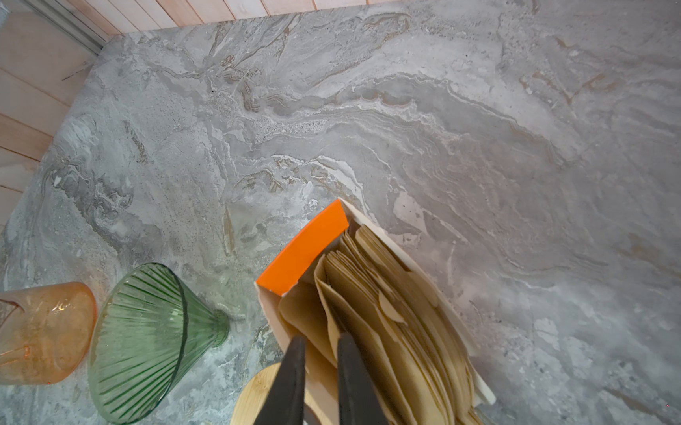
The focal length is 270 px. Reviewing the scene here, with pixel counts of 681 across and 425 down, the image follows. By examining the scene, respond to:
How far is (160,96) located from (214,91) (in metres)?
0.12

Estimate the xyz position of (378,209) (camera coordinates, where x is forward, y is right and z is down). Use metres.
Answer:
(0.233, 0.031, -0.003)

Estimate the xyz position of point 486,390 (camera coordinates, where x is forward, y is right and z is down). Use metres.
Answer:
(0.147, 0.075, 0.085)

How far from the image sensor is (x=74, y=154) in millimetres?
427

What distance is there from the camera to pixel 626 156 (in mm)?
191

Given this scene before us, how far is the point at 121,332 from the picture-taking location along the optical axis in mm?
203

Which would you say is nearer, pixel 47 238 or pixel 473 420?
pixel 473 420

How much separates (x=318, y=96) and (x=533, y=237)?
0.23m

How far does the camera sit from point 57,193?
1.345ft

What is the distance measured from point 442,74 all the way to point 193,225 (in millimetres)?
301

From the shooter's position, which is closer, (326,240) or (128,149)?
(326,240)

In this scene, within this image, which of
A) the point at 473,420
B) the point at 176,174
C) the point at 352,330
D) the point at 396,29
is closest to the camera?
the point at 352,330

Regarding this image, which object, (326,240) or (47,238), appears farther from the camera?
(47,238)

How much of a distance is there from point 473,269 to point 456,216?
0.126ft

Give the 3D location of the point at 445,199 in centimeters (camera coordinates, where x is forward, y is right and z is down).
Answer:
(21.9, 8.2, -1.1)

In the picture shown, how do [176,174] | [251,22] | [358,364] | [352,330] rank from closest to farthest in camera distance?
1. [358,364]
2. [352,330]
3. [176,174]
4. [251,22]

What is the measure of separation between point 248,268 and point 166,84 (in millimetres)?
334

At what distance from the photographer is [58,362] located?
280 mm

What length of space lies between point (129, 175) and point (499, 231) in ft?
1.49

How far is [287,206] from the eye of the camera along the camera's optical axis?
0.26 m

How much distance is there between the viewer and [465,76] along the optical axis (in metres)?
0.24

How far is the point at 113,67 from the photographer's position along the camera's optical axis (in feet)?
1.53

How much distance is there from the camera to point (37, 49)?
0.47 meters
